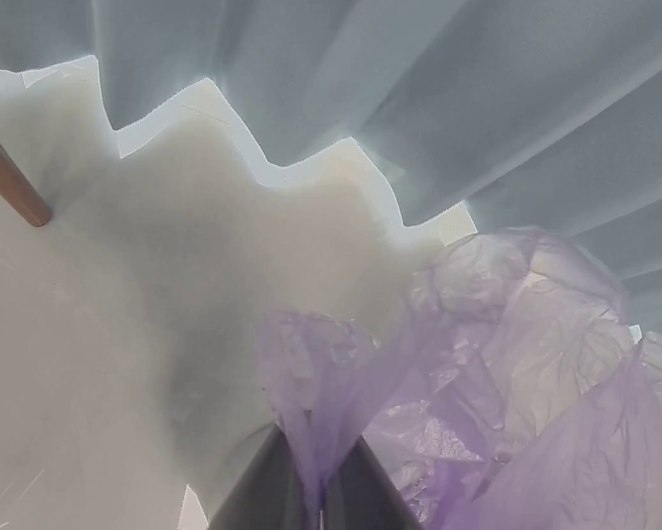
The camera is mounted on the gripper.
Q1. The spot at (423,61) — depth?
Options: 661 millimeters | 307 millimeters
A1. 307 millimeters

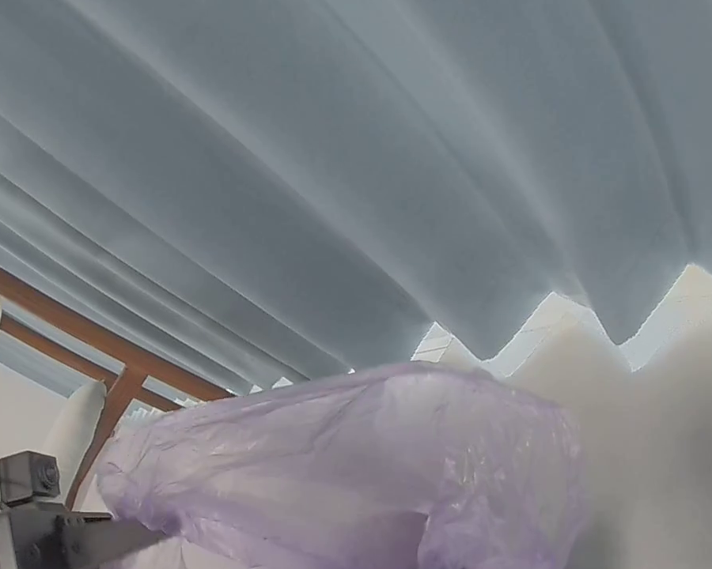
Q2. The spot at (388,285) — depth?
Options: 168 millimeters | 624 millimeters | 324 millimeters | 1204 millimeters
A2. 624 millimeters

